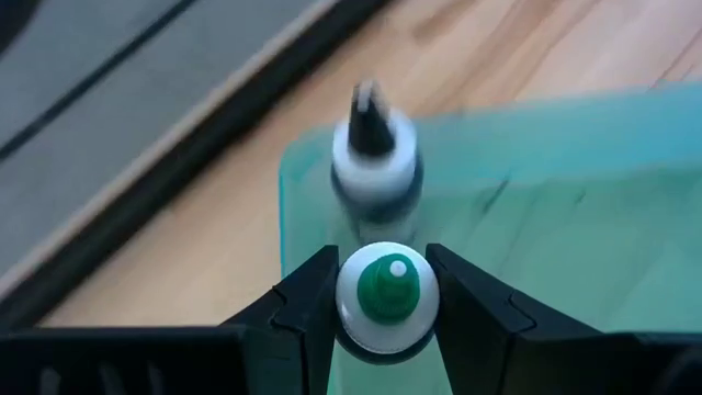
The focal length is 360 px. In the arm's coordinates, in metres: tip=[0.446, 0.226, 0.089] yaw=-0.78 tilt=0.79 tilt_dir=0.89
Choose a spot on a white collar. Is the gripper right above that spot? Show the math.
White collar: at (376, 177)
Going straight down, the gripper lands at: (386, 262)
Offset right in the picture ~ -0.001 m
Offset up in the picture ~ 0.023 m
Picture right, in the arm's axes = (cos(yaw), sin(yaw)) = (cos(-0.78), sin(-0.78)) = (0.711, -0.703)
Picture up, in the arm's axes = (-sin(yaw), cos(yaw)) = (0.703, 0.711)
Move = offset right * picture right + offset up * picture up = -0.001 * (0.711, -0.703) + 0.023 * (0.703, 0.711) = (0.015, 0.017) m
Goal = tip + move = (0.446, 0.226) + (0.015, 0.017) = (0.461, 0.243) m
Distance to move = sqrt(0.015**2 + 0.017**2) = 0.023 m
Lined up (within 0.02 m)? 0.023 >= 0.02, so no
